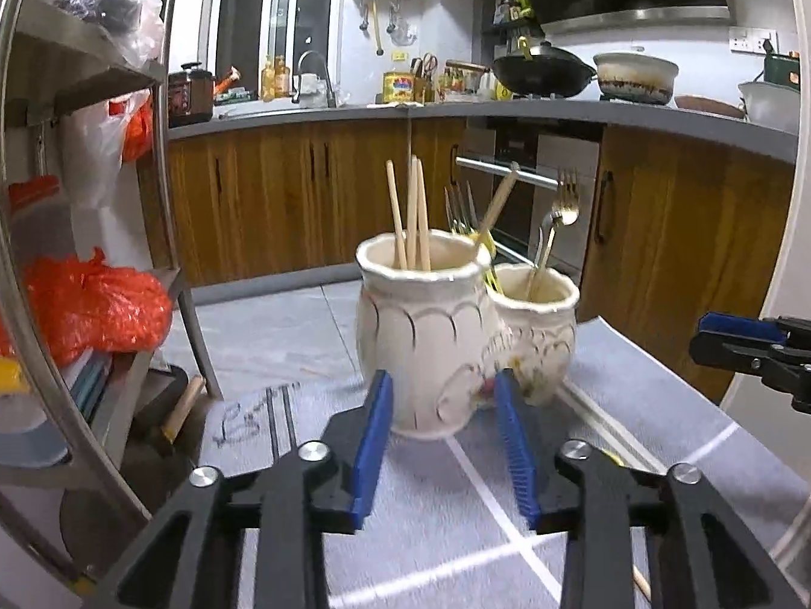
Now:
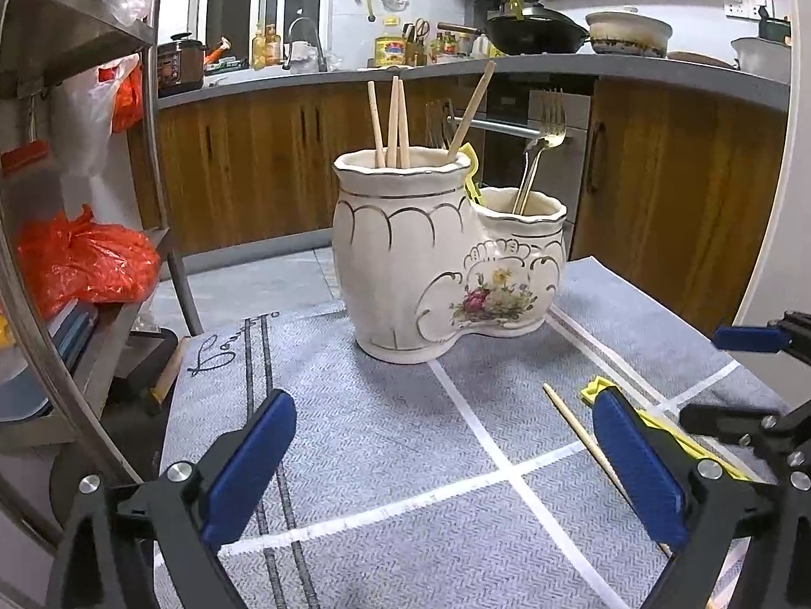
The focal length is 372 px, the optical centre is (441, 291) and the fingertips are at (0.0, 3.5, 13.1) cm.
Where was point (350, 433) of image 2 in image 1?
[376, 510]
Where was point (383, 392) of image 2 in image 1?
[405, 470]
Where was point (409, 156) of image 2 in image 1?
[428, 248]
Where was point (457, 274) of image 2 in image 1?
[476, 365]
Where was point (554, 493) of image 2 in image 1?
[559, 562]
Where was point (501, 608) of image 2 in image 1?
out of view
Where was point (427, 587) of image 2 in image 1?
out of view
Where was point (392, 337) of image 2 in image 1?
[413, 419]
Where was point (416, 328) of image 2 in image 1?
[436, 413]
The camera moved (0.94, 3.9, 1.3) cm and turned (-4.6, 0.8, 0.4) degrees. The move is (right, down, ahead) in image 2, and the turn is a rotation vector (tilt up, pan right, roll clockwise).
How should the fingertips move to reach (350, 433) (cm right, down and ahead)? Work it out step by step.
Same point in image 1: (376, 510)
Lens distortion: too large to triangulate
Depth ≈ 19.7 cm
Right of the camera ≈ -5.2 cm
Down from the camera ≈ 8.1 cm
Offset = (right, down, depth) − fingertips = (-5.2, 8.1, 19.7) − (0.0, 3.5, 13.1) = (-5.2, 4.6, 6.6) cm
Between the fingers? no
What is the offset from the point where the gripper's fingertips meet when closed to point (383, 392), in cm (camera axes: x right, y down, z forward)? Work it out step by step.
Same point in image 1: (405, 470)
Lens distortion: too large to triangulate
Depth ≈ 22.8 cm
Right of the camera ≈ -3.6 cm
Down from the camera ≈ 6.4 cm
Offset = (right, down, depth) − fingertips = (-3.6, 6.4, 22.8) − (0.0, 3.5, 13.1) = (-3.6, 2.9, 9.7) cm
Between the fingers? no
